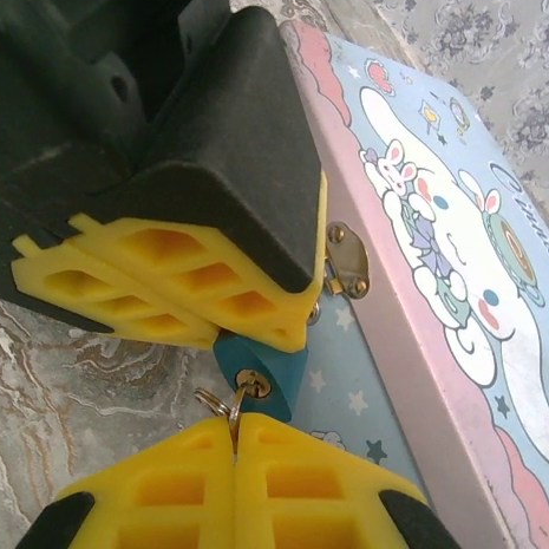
What would it take, sideways and vertically, for the arm to point at the metal latch?
Answer:
Right: 2.9 cm, then up: 2.1 cm
What's the along-axis gap between the gripper tips and the metal latch?
Answer:
3.7 cm
